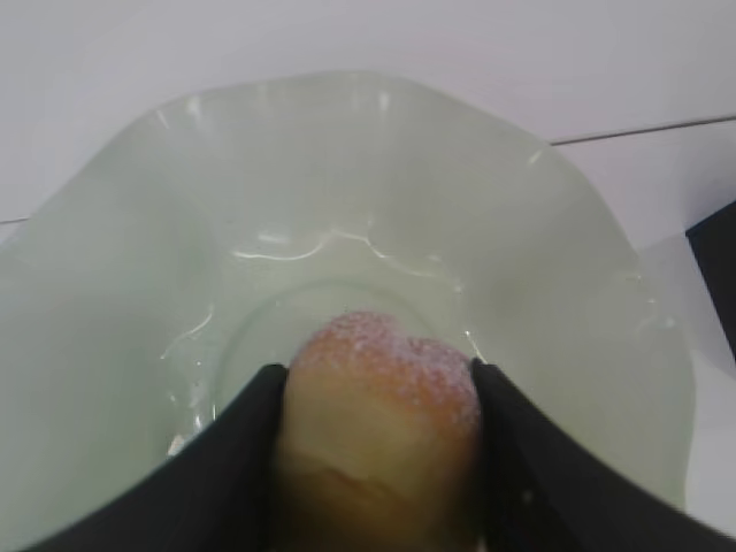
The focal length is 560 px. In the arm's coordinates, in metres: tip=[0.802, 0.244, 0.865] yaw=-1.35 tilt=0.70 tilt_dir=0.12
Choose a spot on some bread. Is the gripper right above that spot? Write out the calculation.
Bread: at (380, 427)
Spot straight below the gripper: (379, 405)
Error right in the picture ~ -0.003 m
Error up in the picture ~ -0.004 m
Picture right, in the arm's axes = (cos(yaw), sin(yaw)) = (cos(-1.35), sin(-1.35)) = (0.219, -0.976)
Picture up, in the arm's axes = (-sin(yaw), cos(yaw)) = (0.976, 0.219)
Move = error right * picture right + error up * picture up = -0.003 * (0.219, -0.976) + (-0.004) * (0.976, 0.219) = (-0.005, 0.002) m
Goal = tip + move = (0.802, 0.244) + (-0.005, 0.002) = (0.797, 0.246) m
Distance to move = sqrt((-0.005)**2 + 0.002**2) = 0.005 m
Lined up (within 0.02 m)? 0.005 < 0.02, so yes
